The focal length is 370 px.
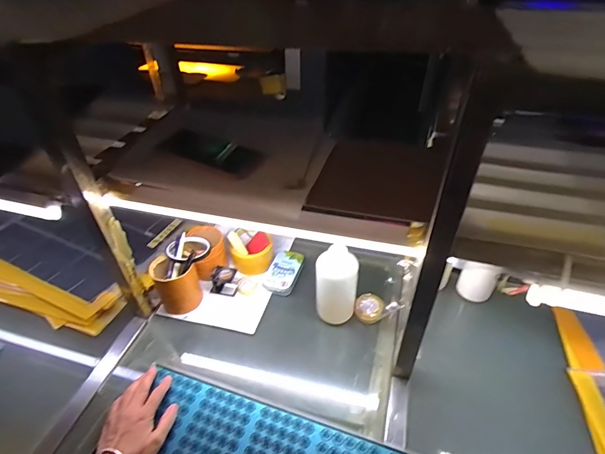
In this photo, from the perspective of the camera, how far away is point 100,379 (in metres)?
0.649

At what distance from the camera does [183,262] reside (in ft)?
2.359

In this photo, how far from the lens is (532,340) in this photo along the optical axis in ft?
2.500

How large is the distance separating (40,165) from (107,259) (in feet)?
1.129

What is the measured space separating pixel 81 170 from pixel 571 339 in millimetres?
868

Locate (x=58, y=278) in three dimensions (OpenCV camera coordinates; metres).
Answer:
(-0.564, 0.120, 0.849)

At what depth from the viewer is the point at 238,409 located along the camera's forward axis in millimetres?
597

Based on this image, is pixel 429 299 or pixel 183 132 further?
pixel 183 132

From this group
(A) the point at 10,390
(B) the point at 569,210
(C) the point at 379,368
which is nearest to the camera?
(B) the point at 569,210

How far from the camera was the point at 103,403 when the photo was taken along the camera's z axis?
62.4 cm

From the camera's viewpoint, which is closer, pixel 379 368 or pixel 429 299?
pixel 429 299

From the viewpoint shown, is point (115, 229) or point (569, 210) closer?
point (569, 210)

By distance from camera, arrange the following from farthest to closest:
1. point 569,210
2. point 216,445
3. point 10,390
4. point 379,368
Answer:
point 10,390, point 379,368, point 216,445, point 569,210

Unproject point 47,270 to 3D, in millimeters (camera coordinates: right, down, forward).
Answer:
(-606, 104, 870)

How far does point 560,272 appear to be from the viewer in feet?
1.320

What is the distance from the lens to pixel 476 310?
0.791m

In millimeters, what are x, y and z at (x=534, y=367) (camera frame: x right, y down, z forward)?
(481, 291, 761)

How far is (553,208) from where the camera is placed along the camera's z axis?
48.2 centimetres

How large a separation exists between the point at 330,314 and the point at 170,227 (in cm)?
49.0

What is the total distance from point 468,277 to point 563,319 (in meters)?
0.177

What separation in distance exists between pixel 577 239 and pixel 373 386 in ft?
1.253

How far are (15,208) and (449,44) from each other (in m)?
1.986

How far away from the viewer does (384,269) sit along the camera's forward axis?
815 millimetres
